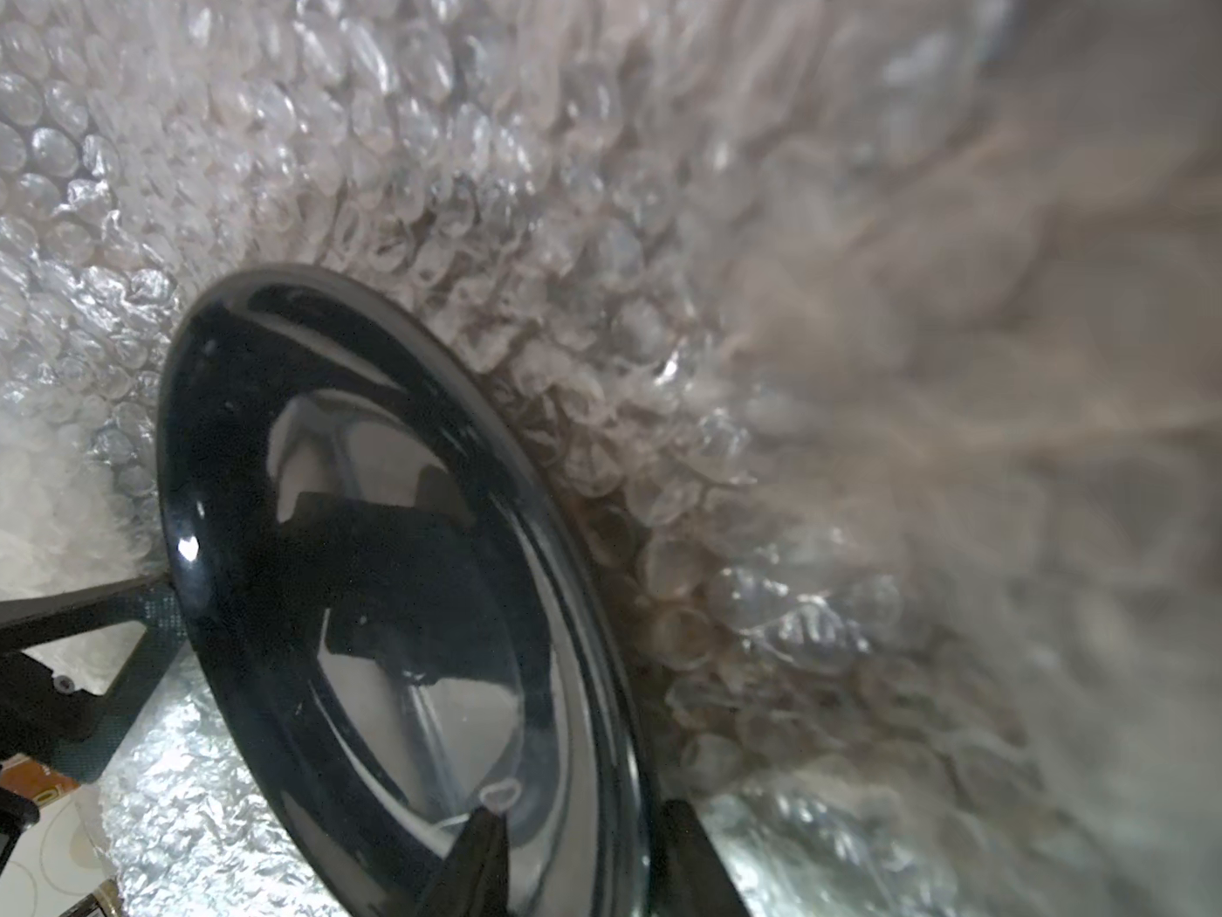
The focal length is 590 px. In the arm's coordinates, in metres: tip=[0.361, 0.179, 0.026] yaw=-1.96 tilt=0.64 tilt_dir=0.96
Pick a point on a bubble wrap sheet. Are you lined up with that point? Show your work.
Bubble wrap sheet: at (923, 292)
Spot straight below the gripper: (586, 830)
Offset right in the picture ≈ 0.033 m
Offset up in the picture ≈ 0.078 m
Picture right, in the arm's axes = (cos(yaw), sin(yaw)) = (cos(-1.96), sin(-1.96)) = (-0.379, -0.925)
Picture up, in the arm's axes = (-sin(yaw), cos(yaw)) = (0.925, -0.379)
Move = offset right × picture right + offset up × picture up = 0.033 × (-0.379, -0.925) + 0.078 × (0.925, -0.379) = (0.060, -0.060) m
Goal = tip + move = (0.361, 0.179) + (0.060, -0.060) = (0.421, 0.119) m
Distance to move = √(0.060² + (-0.060)²) = 0.085 m
Lined up (within 0.02 m)? 0.085 ≥ 0.02, so no
